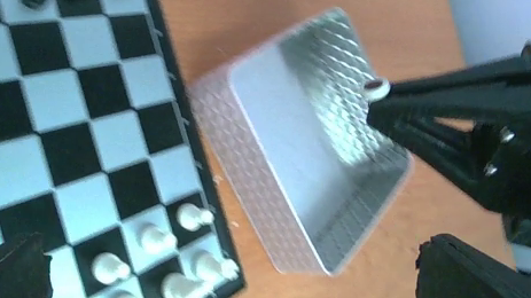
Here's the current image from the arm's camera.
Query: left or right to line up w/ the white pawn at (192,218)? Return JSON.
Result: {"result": "left"}
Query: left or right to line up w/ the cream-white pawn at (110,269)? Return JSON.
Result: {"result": "left"}
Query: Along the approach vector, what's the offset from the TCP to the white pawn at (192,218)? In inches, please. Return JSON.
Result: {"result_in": 6.3}
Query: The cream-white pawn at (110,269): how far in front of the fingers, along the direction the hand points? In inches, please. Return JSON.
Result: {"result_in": 4.5}
